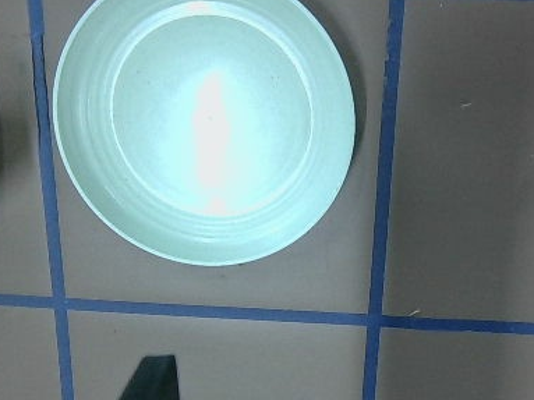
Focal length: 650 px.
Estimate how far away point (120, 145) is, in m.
0.445
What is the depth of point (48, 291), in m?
0.491
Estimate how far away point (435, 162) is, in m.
0.448
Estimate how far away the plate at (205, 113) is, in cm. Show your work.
True span ~ 19.5 cm
Edge pixels: (53, 114), (353, 114)
Span in pixels = 353 - 53 = 300 px
Distance from the camera = focal length * true span / span in pixels = 650 * 19.5 / 300 = 42.2 cm
